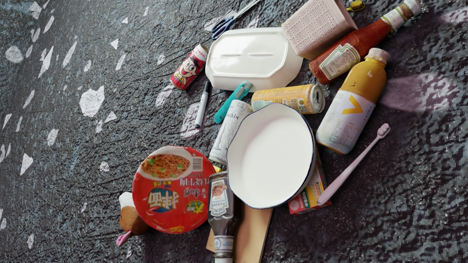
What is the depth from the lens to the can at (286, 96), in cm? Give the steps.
Edge pixels: (251, 103), (324, 97)
Actual span across the line of sight ≈ 15.2 cm
Apparent span = √((324 - 251)² + (103 - 97)²) = 73 px
Focal length ≈ 340 px
Distance = focal length · actual span / apparent span = 340 · 15.2 / 73 = 70.8 cm
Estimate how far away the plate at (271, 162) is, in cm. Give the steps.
Edge pixels: (273, 102), (273, 207)
Actual span across the line of sight ≈ 20.3 cm
Apparent span = 207 - 102 = 105 px
Distance = focal length · actual span / apparent span = 340 · 20.3 / 105 = 65.7 cm
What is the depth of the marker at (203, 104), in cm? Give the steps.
Edge pixels: (208, 80), (197, 128)
Actual span across the line of sight ≈ 13.1 cm
Apparent span = √((208 - 197)² + (128 - 80)²) = 49 px
Distance = focal length · actual span / apparent span = 340 · 13.1 / 49 = 90.9 cm
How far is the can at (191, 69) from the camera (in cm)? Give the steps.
Edge pixels: (206, 48), (175, 87)
Actual span across the line of sight ≈ 14.0 cm
Apparent span = √((206 - 175)² + (87 - 48)²) = 50 px
Distance = focal length · actual span / apparent span = 340 · 14.0 / 50 = 95.2 cm
